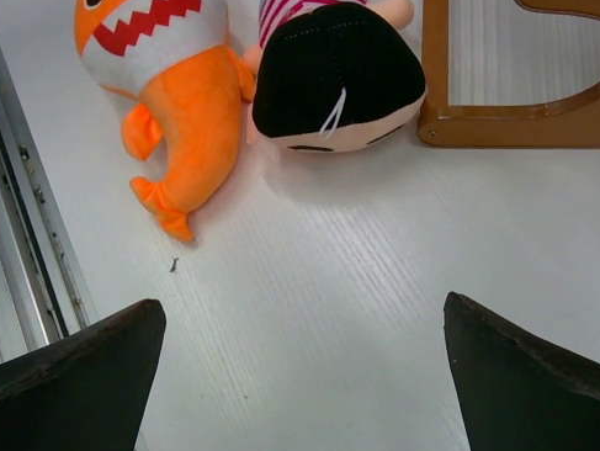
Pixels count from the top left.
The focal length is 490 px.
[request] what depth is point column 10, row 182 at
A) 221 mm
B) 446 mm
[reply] B) 446 mm
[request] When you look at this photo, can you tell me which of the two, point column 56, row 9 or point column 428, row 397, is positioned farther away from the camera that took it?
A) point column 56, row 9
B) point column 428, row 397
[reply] A) point column 56, row 9
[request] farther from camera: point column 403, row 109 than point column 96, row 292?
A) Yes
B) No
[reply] B) No
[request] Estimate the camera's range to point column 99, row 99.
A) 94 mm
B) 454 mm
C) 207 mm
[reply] B) 454 mm
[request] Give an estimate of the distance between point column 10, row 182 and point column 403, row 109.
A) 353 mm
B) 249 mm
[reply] A) 353 mm
